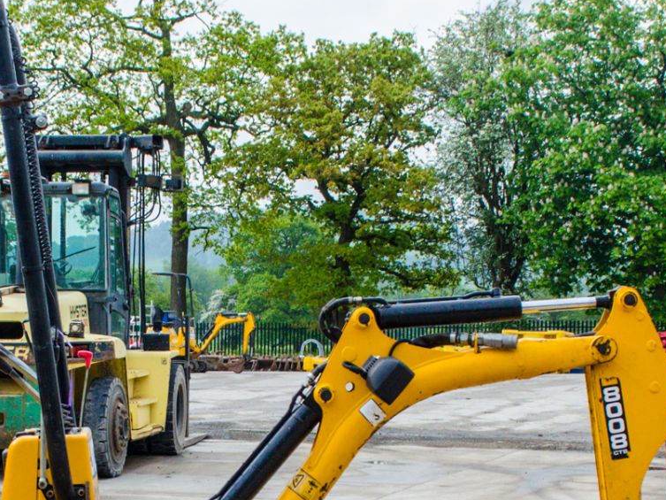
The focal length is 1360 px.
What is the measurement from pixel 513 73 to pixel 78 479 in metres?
39.3

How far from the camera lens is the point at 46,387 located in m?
3.91

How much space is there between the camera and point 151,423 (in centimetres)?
1468

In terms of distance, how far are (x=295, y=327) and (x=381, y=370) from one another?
4210 cm

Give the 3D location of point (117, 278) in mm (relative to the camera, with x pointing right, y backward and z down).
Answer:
(-2294, -14424, 297)

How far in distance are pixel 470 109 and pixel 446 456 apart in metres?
30.0

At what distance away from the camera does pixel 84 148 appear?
1460cm

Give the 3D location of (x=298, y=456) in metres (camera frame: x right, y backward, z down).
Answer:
(-0.36, -14.20, 2.16)

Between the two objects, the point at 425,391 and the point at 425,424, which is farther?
the point at 425,424

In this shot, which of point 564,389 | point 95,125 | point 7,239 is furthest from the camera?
point 95,125

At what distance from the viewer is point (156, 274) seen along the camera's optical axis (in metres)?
15.9

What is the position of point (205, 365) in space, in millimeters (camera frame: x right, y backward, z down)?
(-3284, -35006, 2961)

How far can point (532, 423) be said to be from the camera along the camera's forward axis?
19.9 metres

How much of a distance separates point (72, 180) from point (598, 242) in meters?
28.4

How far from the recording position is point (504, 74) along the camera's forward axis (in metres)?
42.8

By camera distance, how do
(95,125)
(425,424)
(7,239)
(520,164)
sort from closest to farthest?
(7,239)
(425,424)
(95,125)
(520,164)

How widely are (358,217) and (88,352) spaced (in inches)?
1196

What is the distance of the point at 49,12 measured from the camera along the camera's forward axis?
38016 millimetres

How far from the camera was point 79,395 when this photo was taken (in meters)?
13.0

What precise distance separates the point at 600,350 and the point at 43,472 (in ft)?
5.91

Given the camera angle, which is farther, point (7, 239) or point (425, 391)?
point (7, 239)

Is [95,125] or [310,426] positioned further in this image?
[95,125]

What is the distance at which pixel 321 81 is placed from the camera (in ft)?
137
